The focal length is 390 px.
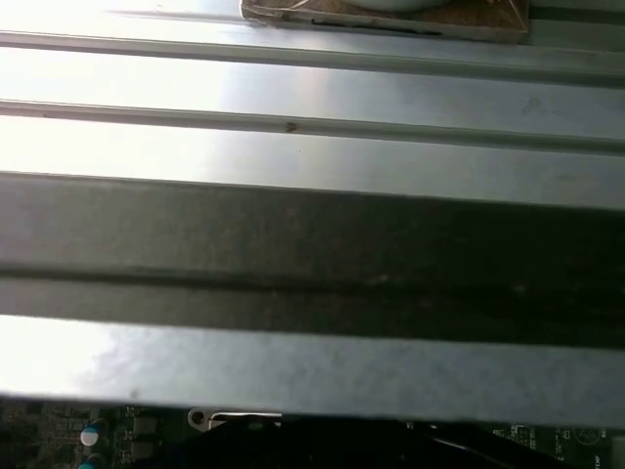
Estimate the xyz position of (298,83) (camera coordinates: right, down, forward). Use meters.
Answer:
(-0.007, -0.087, 0.215)

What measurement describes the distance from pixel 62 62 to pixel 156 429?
20.0 centimetres

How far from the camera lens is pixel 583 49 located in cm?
22.1

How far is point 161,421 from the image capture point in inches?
6.83

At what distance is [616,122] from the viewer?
0.216 metres

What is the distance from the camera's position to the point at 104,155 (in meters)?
0.208

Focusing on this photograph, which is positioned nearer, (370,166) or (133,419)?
(133,419)

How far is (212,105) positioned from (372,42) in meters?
0.097

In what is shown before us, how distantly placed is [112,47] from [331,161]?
14.0cm

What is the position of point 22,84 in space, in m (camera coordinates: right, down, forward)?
(-0.157, -0.084, 0.210)

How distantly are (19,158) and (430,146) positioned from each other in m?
0.222

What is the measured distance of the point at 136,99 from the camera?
211mm

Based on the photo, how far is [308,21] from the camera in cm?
21.5

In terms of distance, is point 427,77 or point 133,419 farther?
point 427,77

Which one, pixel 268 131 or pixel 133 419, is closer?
pixel 133 419

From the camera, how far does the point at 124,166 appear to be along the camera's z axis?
20.8 centimetres

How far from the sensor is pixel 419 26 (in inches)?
8.41

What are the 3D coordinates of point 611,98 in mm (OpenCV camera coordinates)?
(172, -80, 219)

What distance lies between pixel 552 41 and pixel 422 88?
8.2cm

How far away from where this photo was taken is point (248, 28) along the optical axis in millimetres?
218

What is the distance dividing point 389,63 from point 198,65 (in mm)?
107
